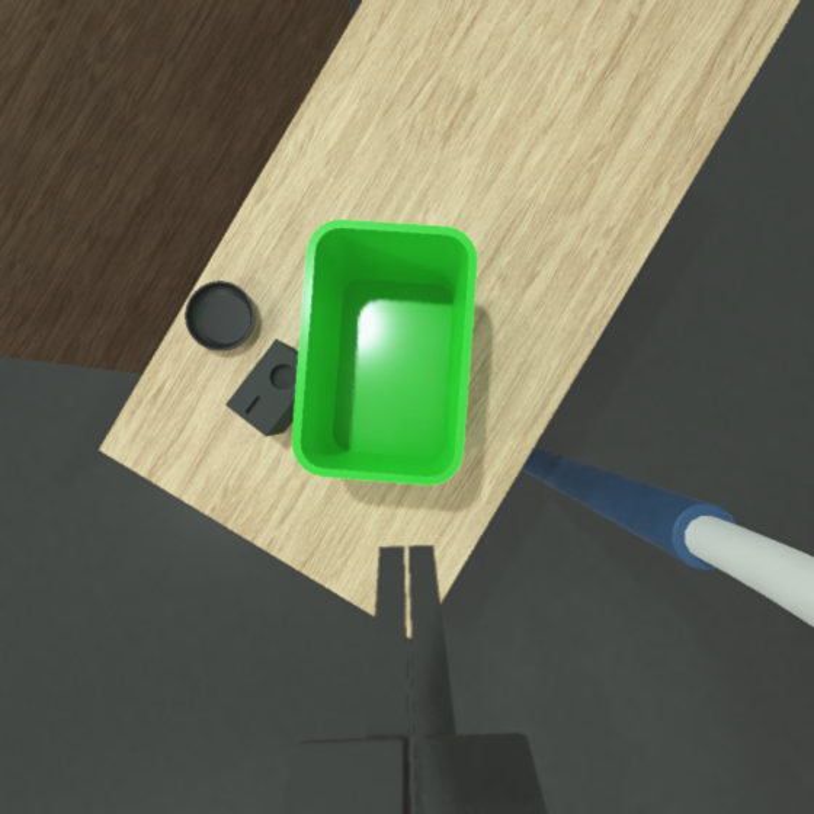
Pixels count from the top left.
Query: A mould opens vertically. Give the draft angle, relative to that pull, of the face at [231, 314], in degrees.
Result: 90 deg
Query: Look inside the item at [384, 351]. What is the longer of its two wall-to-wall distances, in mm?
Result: 243 millimetres
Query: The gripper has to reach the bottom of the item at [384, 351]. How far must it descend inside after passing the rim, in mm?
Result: 156 millimetres
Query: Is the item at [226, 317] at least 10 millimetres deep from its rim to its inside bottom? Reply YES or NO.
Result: YES
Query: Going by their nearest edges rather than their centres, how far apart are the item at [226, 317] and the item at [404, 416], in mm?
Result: 108 millimetres
